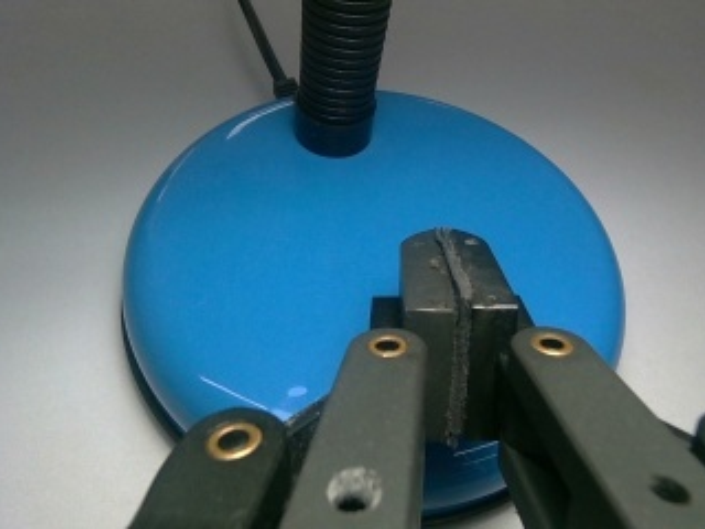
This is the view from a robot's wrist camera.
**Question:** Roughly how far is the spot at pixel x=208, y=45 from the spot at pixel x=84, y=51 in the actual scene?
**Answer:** 0.051 m

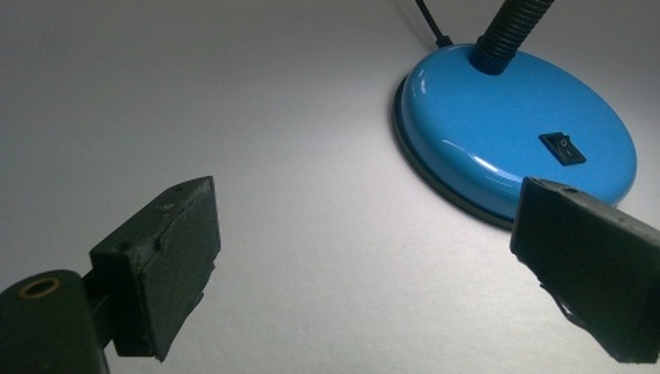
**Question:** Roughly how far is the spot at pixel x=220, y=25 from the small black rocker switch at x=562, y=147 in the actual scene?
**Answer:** 0.233 m

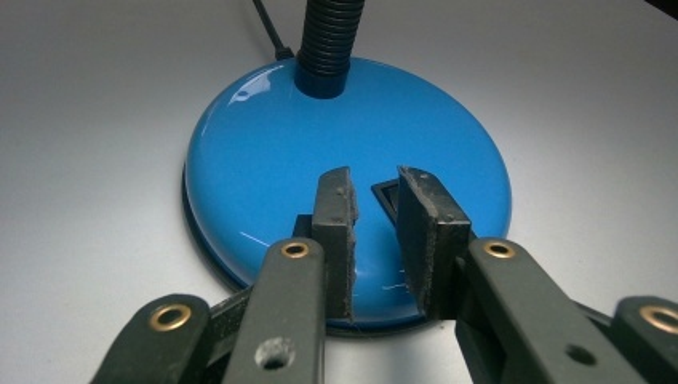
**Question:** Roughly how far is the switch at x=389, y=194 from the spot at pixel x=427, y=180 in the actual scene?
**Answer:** 0.033 m

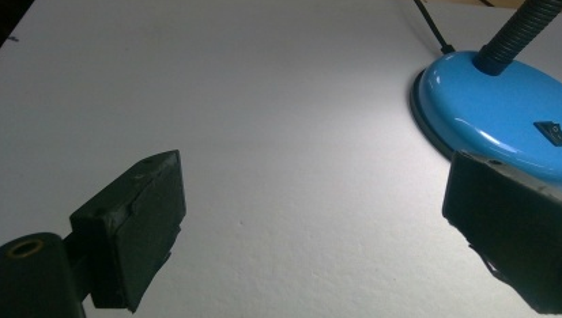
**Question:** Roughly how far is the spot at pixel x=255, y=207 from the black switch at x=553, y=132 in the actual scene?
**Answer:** 0.204 m

